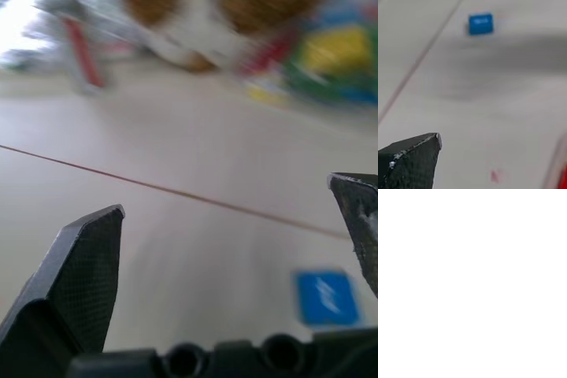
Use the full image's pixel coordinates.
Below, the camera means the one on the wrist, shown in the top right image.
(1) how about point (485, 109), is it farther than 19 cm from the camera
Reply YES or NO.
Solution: YES.
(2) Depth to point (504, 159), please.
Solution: 28.3 cm.
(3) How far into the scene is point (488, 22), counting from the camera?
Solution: 40.4 cm.
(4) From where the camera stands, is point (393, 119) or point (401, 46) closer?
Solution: Point (393, 119).
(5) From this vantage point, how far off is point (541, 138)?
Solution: 29.2 cm.
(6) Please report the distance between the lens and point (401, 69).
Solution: 38.2 cm.
